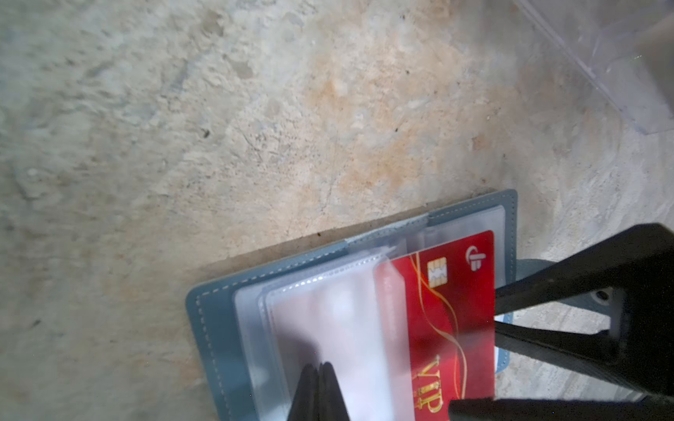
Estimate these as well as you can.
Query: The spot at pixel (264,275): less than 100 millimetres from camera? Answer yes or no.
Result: Yes
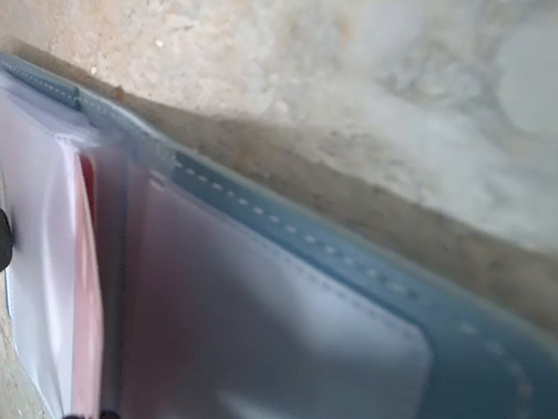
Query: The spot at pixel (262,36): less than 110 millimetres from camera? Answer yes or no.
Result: Yes
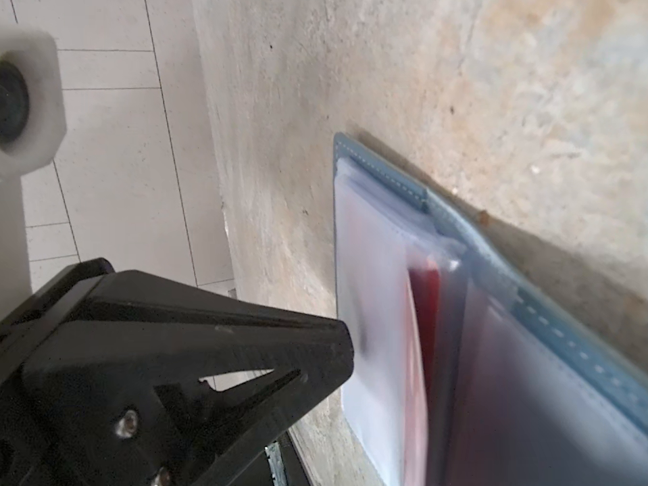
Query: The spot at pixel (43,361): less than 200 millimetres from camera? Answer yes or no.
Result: Yes
